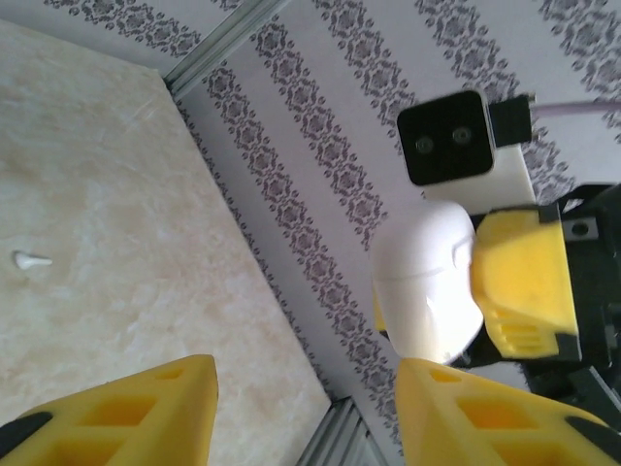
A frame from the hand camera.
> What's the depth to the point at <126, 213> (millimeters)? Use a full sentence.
In camera coordinates, the point at <126, 213> has a depth of 503 millimeters.
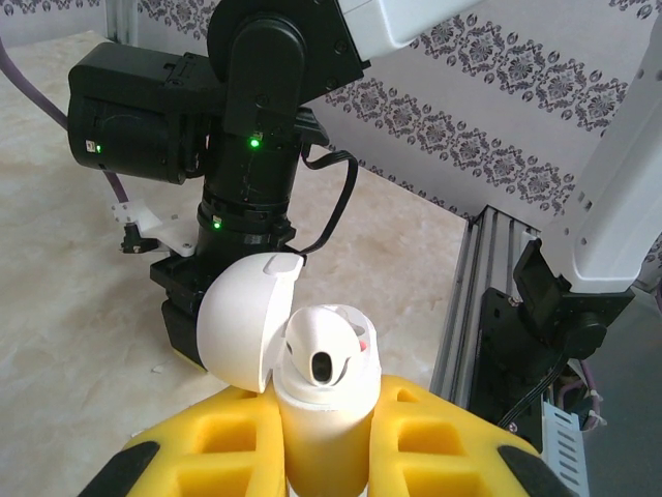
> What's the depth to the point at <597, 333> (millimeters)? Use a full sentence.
In camera coordinates, the point at <597, 333> has a depth of 335 millimeters.
